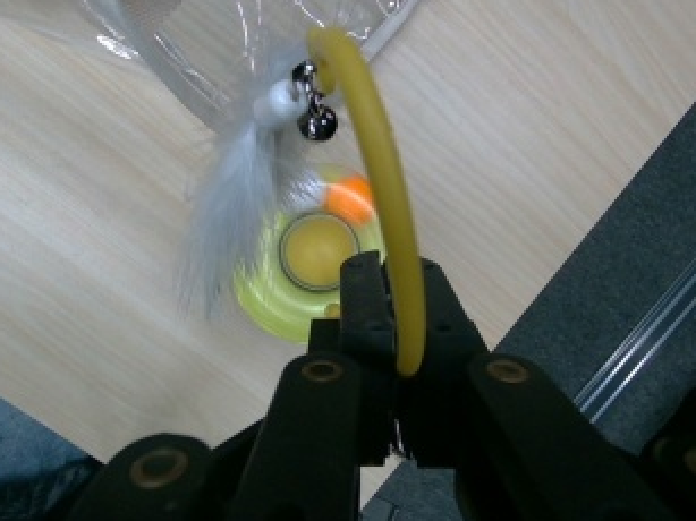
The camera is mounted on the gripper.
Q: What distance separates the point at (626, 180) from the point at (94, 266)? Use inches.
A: 16.1in
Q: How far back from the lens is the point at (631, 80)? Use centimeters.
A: 38.4cm
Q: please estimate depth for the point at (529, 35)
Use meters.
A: 0.367m
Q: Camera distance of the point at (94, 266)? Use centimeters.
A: 34.2cm
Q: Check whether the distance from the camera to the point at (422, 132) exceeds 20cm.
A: yes
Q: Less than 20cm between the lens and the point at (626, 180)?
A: no
